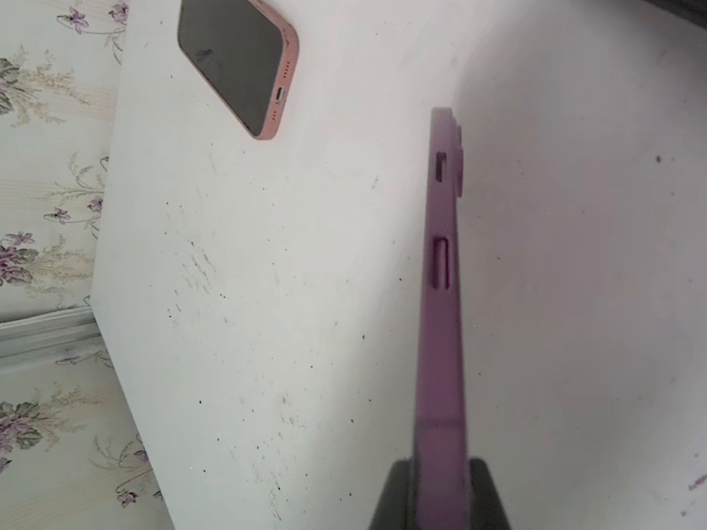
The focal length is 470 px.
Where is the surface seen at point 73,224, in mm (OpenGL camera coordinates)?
(-347, 54, -682)

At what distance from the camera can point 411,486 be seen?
0.07 m

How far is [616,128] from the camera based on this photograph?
6.03 inches

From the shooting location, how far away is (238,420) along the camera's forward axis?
0.43m

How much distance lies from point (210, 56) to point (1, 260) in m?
0.47

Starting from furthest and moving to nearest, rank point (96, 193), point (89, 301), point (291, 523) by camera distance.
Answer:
point (89, 301) → point (96, 193) → point (291, 523)

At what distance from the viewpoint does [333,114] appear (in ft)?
0.91

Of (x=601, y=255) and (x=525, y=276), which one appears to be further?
(x=525, y=276)

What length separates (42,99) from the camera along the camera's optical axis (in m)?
0.57

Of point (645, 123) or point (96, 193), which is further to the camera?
point (96, 193)

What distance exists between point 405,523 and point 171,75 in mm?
456

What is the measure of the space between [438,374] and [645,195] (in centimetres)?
11.9

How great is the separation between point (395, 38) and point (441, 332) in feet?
0.63

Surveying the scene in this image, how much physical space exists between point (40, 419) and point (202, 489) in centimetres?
30.1

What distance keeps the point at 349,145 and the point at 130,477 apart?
563 mm

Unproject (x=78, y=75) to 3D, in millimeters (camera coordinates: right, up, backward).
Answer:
(-292, 197, -567)

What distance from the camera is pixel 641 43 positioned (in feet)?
0.47

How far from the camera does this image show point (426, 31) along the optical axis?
0.707ft

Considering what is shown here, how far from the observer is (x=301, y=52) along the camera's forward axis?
11.57 inches

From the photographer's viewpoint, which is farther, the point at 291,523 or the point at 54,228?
the point at 54,228

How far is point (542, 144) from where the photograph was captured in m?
0.18

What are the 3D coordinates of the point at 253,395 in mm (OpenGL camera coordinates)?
(-72, -92, -399)

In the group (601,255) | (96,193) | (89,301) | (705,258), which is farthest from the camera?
(89,301)
